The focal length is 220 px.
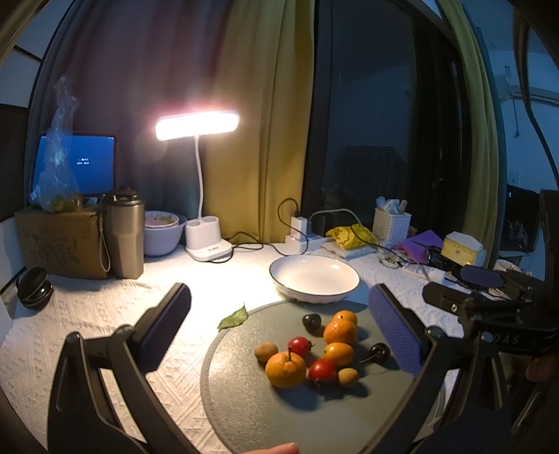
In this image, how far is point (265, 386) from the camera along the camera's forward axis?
0.187m

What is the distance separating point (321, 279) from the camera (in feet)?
1.408

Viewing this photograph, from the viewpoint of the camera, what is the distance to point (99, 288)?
0.904 ft

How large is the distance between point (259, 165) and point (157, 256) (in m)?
0.341

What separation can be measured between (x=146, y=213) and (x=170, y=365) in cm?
41.4

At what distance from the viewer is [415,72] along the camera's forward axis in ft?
2.672

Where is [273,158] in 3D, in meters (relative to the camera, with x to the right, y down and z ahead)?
(-0.013, -0.175, 0.534)

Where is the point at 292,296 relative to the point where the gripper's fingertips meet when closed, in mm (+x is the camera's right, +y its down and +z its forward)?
(25, 82, 212)

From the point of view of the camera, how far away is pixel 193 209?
19.82 inches

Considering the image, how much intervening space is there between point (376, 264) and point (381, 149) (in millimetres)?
539

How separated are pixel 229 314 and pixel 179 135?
316mm

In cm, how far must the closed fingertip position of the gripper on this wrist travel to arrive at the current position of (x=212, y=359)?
17.0

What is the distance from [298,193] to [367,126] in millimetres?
441

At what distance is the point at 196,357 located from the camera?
213 mm

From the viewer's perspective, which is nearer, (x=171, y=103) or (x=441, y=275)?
(x=441, y=275)

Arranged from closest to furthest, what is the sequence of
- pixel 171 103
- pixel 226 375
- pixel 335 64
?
pixel 226 375 < pixel 171 103 < pixel 335 64

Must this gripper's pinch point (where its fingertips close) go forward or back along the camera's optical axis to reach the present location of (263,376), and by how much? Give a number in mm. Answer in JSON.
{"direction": "forward", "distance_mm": 70}

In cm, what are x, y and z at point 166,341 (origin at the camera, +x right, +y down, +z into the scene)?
(-4.9, 5.1, 7.6)

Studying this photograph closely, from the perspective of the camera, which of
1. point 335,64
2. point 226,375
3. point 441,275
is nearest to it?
point 226,375

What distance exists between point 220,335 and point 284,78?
0.567m

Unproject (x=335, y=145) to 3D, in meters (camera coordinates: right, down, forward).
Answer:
(0.194, -0.272, 0.671)

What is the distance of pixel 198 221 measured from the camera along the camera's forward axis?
0.505 metres

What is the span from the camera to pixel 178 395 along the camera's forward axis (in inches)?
6.04

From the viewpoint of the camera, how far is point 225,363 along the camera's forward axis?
0.212m

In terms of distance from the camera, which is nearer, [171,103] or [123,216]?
[123,216]

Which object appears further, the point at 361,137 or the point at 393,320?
the point at 361,137

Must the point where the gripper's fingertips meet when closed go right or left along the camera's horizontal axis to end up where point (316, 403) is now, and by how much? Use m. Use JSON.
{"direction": "right", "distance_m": 0.040}
